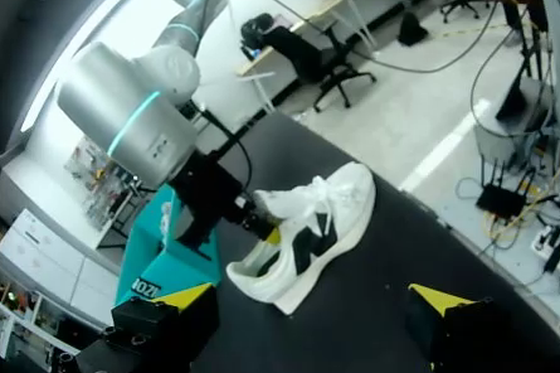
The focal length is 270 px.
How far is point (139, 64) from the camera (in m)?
0.255
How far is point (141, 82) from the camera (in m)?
0.238
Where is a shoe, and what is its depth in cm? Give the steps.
Pixel: (325, 214)
Opposite edges: (239, 289), (357, 164)
Size in pixels = sqrt((357 - 239)**2 + (289 - 164)**2) = 172 px
Physical size ~ 28.2 cm
Distance = focal length * physical size / size in pixels = 270 * 28.2 / 172 = 44.3 cm
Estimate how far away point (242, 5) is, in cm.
257.9
